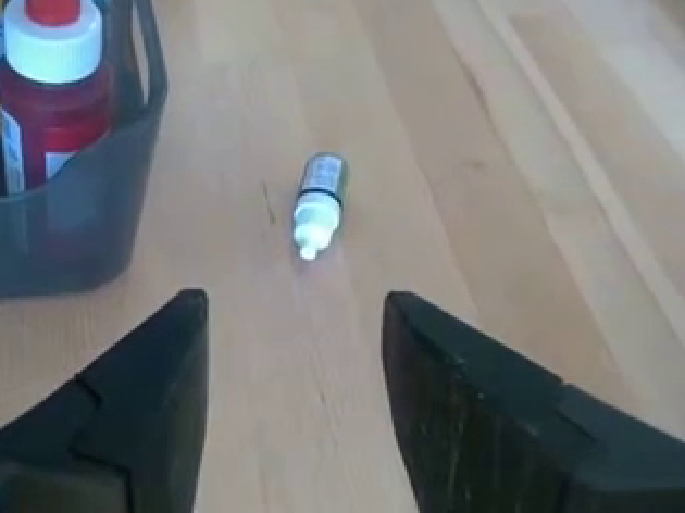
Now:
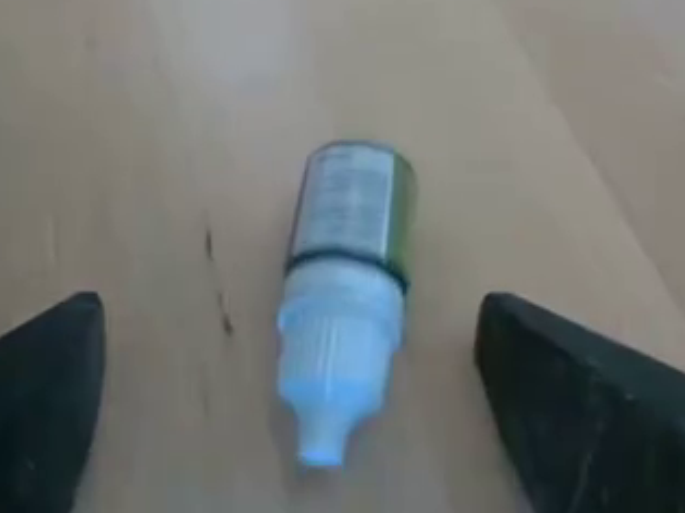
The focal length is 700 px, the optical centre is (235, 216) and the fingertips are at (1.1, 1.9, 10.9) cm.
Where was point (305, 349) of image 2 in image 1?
[304, 222]
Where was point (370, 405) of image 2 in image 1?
[325, 245]
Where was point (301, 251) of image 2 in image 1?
[305, 189]
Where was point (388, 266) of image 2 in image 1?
[335, 196]
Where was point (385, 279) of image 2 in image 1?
[334, 200]
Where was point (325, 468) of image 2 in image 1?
[309, 263]
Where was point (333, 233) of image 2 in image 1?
[318, 183]
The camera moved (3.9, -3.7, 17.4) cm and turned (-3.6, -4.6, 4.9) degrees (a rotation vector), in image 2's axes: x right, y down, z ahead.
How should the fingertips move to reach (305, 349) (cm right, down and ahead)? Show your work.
Same point in image 1: (304, 222)
Lens distortion: small
Without the rotation = (304, 222) rotated by (3.6, 4.6, -4.9) degrees = (360, 169)
Shift in y = 169 - 349 = -180 px
Pixels from centre = 169 - 216 = -47 px
Depth = (focal length · move down - pixels from centre · move ahead) / shift = (700 · (-3.7) - (-47) · 17.4) / (-180) = (-2590 - (-817.8)) / (-180) = -1772.2 / (-180) = 9.8 cm
Right of the camera = (x - centre x) · depth / focal length = (305 - 235) · 9.8 / 700 = 1.0 cm
Down from the camera = (y - centre y) · depth / focal length = (349 - 216) · 9.8 / 700 = 1.9 cm
From the fingertips = (right, down, depth) - fingertips = (1.0, 1.9, 9.8) - (1.1, 1.9, 10.9) = (-0.1, 0.0, -1.1) cm
Between the fingers? yes
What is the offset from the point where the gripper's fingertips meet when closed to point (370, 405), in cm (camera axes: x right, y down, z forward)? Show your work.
Same point in image 1: (325, 245)
Lens distortion: small
Without the rotation = (325, 245) rotated by (3.6, 4.6, -4.9) degrees = (383, 191)
Shift in y = 191 - 405 = -214 px
Pixels from centre = 191 - 216 = -25 px
Depth = (focal length · move down - pixels from centre · move ahead) / shift = (700 · (-3.7) - (-25) · 17.4) / (-214) = (-2590 - (-435)) / (-214) = -2155 / (-214) = 10.1 cm
Right of the camera = (x - centre x) · depth / focal length = (370 - 235) · 10.1 / 700 = 1.9 cm
Down from the camera = (y - centre y) · depth / focal length = (405 - 216) · 10.1 / 700 = 2.7 cm
From the fingertips = (right, down, depth) - fingertips = (1.9, 2.7, 10.1) - (1.1, 1.9, 10.9) = (0.8, 0.8, -0.8) cm
Between the fingers? yes
